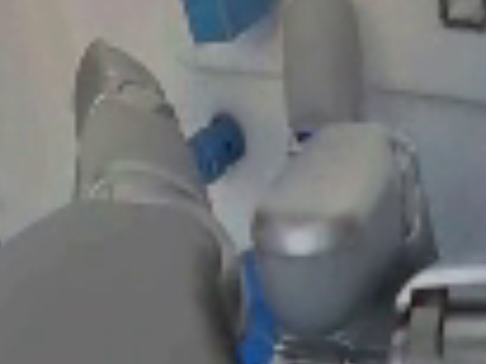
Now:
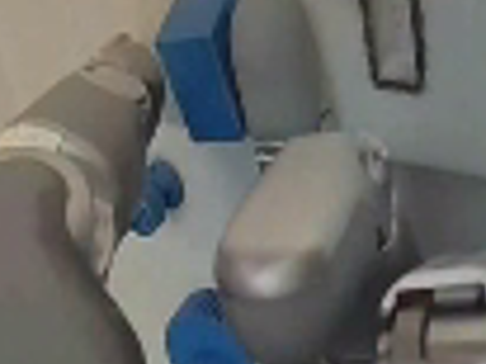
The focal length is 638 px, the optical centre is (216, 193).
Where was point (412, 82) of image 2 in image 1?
[478, 20]
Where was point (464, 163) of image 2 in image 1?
out of view
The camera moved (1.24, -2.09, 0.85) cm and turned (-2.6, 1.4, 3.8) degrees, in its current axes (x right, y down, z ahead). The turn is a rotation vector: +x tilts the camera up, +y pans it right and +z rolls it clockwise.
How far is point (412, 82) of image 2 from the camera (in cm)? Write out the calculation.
Match in image 1: (478, 20)
Lens distortion: too large to triangulate
Depth by eye ≈ 11.5 cm
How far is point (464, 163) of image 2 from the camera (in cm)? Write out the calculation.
Match in image 1: out of view, so can't triangulate
Depth by eye ≈ 11.7 cm
